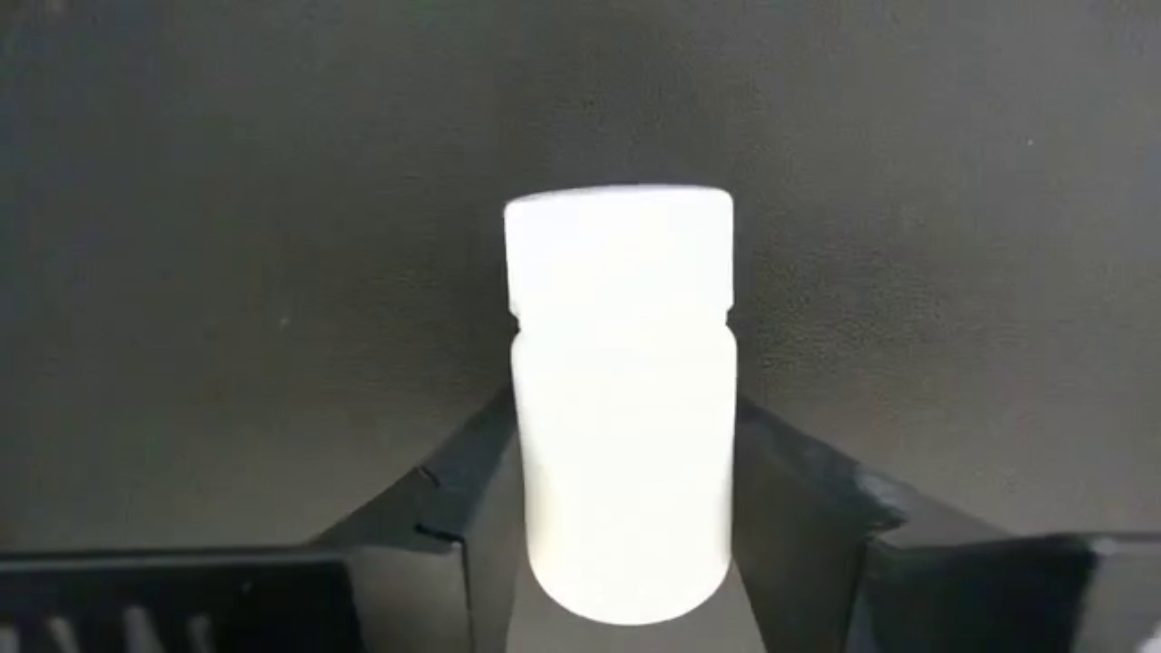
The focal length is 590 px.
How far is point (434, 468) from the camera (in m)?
0.075
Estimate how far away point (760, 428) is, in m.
0.087
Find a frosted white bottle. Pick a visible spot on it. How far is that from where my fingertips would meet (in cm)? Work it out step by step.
Where the fingertips would meet: pixel (632, 424), depth ≈ 10.9 cm
Frosted white bottle: pixel (619, 247), depth ≈ 7.7 cm
Forward = object depth − fingertip depth = 7.7 − 10.9 = -3.2 cm
Right of the fingertips ≈ -0.5 cm
Down from the fingertips ≈ -2.8 cm
Distance = √(forward² + right² + down²) = √((-3.2)² + (-0.5)² + (-2.8)²) = 4.3 cm
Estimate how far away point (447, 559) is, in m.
0.057
